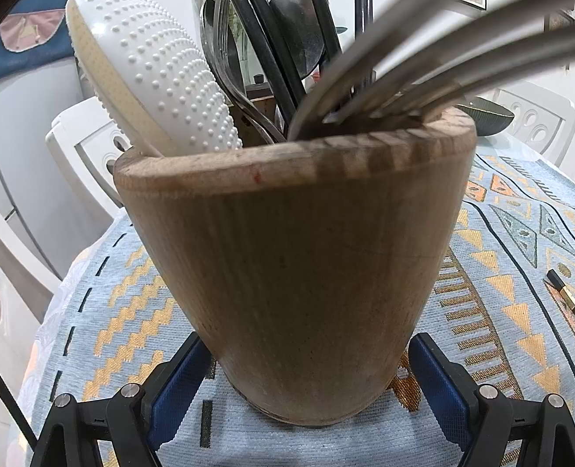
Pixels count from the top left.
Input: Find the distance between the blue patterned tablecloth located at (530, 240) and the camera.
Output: 17.8 centimeters
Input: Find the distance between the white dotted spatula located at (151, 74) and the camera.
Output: 4.2 centimeters
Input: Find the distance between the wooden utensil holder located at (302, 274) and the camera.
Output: 4.2 centimeters
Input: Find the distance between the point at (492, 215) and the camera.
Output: 20.6 centimeters
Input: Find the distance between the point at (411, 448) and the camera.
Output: 8.4 centimeters
